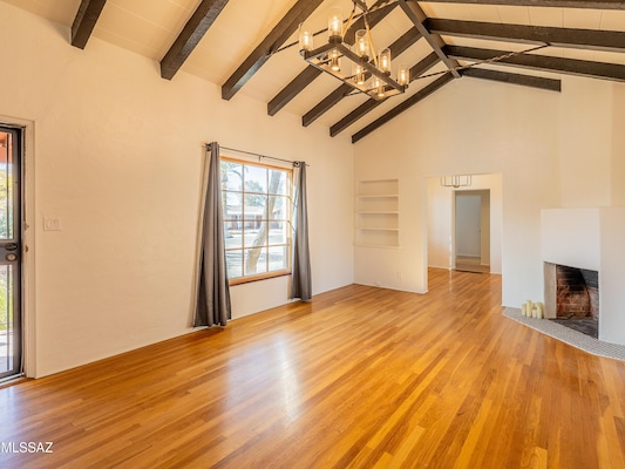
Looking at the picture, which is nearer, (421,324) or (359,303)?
(421,324)

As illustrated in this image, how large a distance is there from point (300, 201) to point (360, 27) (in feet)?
8.13

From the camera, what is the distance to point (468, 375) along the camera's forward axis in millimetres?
2744

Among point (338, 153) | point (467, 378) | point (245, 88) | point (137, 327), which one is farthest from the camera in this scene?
point (338, 153)

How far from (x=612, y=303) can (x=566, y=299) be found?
0.84m

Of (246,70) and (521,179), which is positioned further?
(521,179)

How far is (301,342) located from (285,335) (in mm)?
301

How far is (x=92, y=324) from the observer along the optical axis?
126 inches

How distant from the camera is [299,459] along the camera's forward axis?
1.84 metres

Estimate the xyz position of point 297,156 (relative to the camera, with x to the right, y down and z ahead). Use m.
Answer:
(-0.23, -1.25, 5.40)

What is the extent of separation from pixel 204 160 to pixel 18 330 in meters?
2.35

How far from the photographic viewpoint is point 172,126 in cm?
379

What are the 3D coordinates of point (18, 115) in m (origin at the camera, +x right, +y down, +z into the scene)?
(-2.32, -0.94, 2.80)

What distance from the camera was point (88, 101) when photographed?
3.17 meters

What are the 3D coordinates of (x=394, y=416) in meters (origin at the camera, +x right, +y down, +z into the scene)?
(0.55, 1.21, 2.20)

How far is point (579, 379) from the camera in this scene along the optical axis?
8.63ft

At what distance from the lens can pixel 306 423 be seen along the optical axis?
7.08ft

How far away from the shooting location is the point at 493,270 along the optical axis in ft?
25.3

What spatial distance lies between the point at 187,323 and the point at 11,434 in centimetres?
187

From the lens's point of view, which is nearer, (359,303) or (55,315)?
(55,315)

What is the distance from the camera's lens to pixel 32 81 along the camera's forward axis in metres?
2.86

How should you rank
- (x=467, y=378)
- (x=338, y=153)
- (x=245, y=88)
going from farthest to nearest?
(x=338, y=153) > (x=245, y=88) > (x=467, y=378)

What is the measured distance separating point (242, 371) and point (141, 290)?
145 cm
